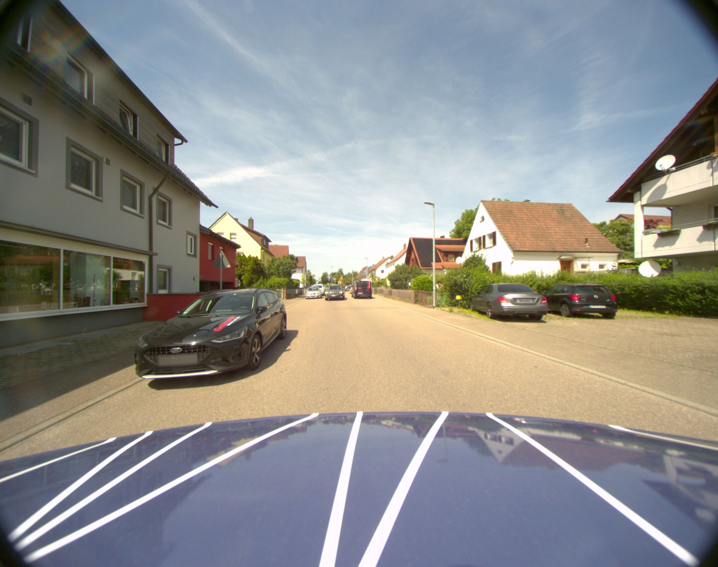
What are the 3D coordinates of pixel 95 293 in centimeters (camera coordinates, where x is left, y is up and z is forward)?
(860, -24, 818)

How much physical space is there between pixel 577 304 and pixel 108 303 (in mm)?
17269

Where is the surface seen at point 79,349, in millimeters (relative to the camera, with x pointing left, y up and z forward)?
(7004, -1580, 6293)

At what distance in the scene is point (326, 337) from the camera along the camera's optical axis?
26.4ft

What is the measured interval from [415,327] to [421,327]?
33cm

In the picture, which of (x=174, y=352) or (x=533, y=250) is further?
(x=533, y=250)

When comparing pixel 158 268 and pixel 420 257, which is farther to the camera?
pixel 420 257

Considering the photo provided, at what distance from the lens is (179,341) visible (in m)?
3.95

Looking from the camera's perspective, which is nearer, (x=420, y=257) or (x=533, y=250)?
(x=533, y=250)

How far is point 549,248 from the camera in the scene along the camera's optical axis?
19803 millimetres

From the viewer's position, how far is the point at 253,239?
3231 centimetres

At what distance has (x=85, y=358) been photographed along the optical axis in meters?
5.75

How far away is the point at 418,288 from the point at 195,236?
608 inches

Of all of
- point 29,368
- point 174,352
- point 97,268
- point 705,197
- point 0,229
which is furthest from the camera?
point 705,197

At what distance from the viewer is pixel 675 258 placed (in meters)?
13.0

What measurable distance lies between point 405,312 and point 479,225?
49.3 feet

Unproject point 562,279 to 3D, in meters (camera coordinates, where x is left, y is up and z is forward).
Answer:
(-11.80, 0.40, 14.73)

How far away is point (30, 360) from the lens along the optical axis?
5.43 m

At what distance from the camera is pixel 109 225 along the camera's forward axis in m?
8.67

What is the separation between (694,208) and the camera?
12.6 meters

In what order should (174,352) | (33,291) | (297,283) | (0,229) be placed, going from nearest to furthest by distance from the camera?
(174,352) < (0,229) < (33,291) < (297,283)

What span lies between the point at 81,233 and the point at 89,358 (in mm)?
4336

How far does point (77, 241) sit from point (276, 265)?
24313 mm
